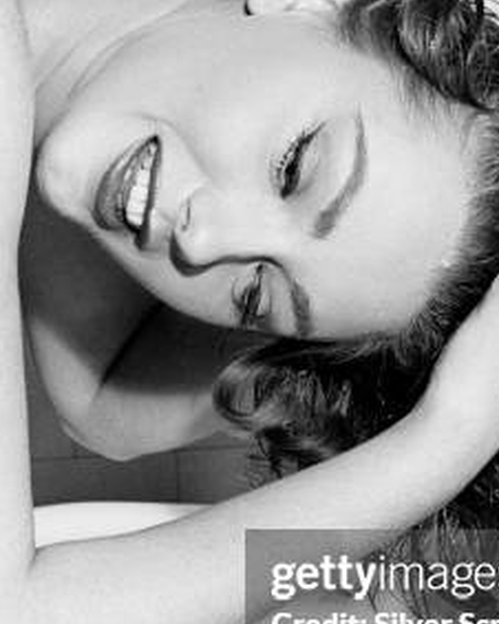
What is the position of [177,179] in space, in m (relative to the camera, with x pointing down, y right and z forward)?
(-0.08, -0.04, 1.03)

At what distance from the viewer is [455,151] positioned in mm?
1055

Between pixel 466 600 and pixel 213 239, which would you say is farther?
pixel 466 600

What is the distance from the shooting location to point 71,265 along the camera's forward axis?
4.56 ft

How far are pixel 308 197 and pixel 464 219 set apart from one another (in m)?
0.10

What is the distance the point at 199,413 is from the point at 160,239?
39 cm

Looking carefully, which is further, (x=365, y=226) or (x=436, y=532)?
(x=436, y=532)

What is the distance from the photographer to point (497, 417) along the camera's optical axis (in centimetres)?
103

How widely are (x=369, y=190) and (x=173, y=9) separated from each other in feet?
0.75

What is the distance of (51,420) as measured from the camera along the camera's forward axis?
82.7 inches

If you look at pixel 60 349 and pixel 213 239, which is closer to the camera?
pixel 213 239

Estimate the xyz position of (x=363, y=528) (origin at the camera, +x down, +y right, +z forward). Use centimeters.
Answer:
(12, 7, 101)

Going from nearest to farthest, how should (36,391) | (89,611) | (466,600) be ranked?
(89,611) → (466,600) → (36,391)

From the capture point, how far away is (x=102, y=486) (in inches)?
83.2

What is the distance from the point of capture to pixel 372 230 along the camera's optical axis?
3.33 feet

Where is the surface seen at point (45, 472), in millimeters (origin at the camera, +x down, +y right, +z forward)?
(193, -245, 2103)

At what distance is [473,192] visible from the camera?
1051mm

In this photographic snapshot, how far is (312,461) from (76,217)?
0.92 ft

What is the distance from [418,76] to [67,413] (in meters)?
0.51

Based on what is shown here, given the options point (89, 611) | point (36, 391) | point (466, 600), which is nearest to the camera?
point (89, 611)

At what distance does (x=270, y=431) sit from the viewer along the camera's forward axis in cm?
126

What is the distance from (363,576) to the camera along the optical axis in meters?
1.21

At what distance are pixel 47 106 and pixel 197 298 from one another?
0.62 ft
